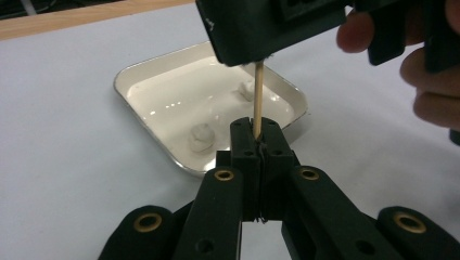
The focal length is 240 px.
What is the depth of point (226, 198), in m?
0.063
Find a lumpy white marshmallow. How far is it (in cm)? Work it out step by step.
Location: (202, 137)
Edge pixels: (189, 137), (214, 137)
Span in the image = 214 − 189 = 25 px
Physical span ≈ 2.2 cm
Distance = focal length × physical span / span in the image = 240 × 2.2 / 25 = 21.1 cm
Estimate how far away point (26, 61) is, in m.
0.251
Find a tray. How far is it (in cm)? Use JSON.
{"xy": [178, 88], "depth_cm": 25.0}
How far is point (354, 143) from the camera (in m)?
0.232
